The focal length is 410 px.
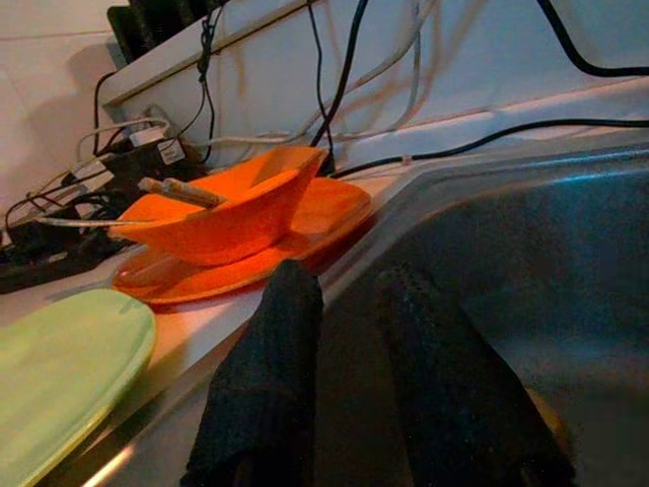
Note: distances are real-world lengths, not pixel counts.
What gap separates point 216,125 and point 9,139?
37.7cm

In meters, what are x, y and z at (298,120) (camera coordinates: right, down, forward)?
(-0.033, -0.157, 0.535)

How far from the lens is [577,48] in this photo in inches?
13.48

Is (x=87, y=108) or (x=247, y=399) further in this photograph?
(x=87, y=108)

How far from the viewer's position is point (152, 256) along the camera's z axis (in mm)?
388

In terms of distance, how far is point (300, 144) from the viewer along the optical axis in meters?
0.53

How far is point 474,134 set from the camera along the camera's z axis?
0.42 meters

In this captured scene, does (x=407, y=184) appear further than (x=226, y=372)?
Yes

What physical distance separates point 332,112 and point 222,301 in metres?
0.24

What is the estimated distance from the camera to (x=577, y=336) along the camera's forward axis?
13.20 inches

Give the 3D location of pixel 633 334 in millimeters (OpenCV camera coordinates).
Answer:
(243, 74, 315)

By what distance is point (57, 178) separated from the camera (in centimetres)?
72.4

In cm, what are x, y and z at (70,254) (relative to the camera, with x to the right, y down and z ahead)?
(-30.3, 1.8, 48.3)

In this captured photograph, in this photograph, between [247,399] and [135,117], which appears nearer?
[247,399]

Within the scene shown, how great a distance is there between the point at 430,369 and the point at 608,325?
13.17 inches

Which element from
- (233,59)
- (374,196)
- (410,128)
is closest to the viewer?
(374,196)

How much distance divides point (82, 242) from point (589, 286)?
1.768 feet

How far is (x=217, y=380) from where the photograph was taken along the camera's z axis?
6.6 cm

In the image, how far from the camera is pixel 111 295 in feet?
0.96

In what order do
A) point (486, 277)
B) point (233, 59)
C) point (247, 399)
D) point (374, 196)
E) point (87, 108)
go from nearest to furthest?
1. point (247, 399)
2. point (486, 277)
3. point (374, 196)
4. point (233, 59)
5. point (87, 108)

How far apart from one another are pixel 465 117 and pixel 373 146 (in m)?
0.11

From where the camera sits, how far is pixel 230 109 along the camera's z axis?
61.1 centimetres

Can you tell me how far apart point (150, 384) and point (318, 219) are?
0.19m
